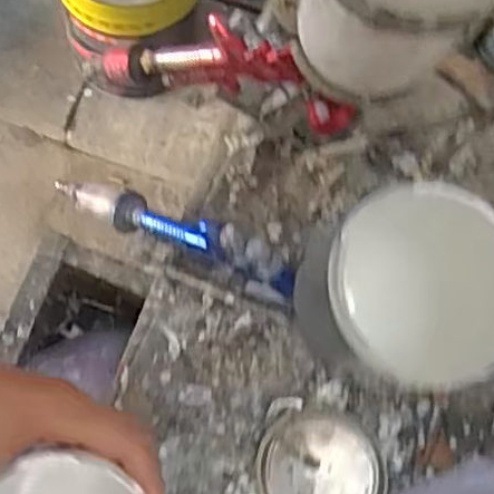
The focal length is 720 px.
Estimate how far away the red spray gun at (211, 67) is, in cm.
57.2
